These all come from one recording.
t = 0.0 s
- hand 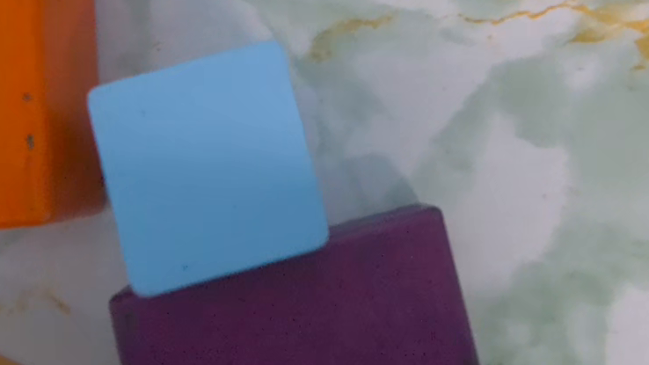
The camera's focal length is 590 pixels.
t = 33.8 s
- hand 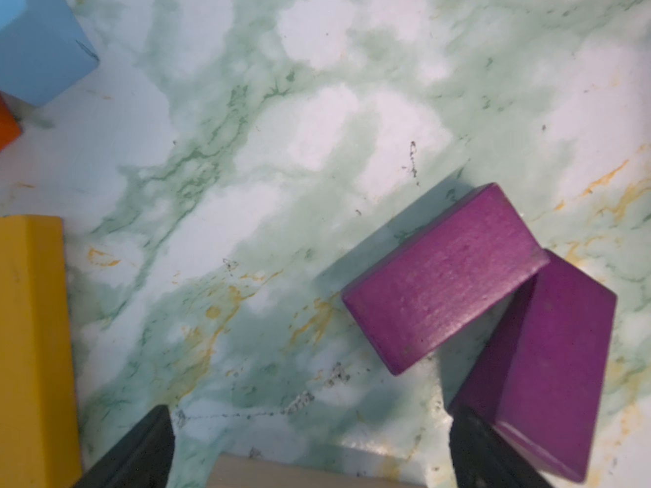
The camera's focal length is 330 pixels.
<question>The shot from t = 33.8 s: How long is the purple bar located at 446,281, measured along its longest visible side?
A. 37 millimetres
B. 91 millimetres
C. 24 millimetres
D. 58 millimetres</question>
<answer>D</answer>
